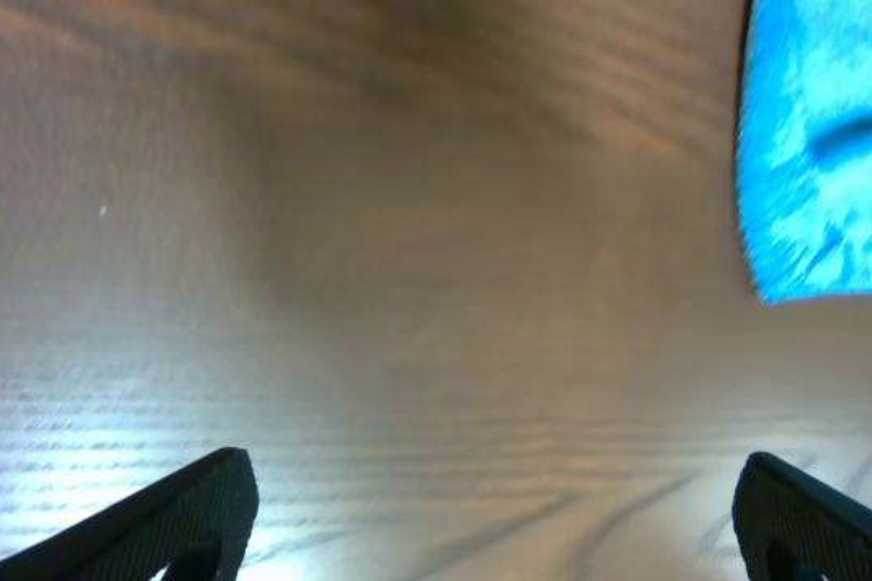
Give me the side offset to the blue terry at (871,126), measured from the fingertips.
=> 9.3 inches to the right.
what's the forward distance to the blue terry at (871,126) from the fingertips along the gripper's pointing direction
=> 10.4 inches.
Vertically, in the gripper's view, how far is the blue terry at (871,126) from the jaws' center line?
=> 0.9 inches up.
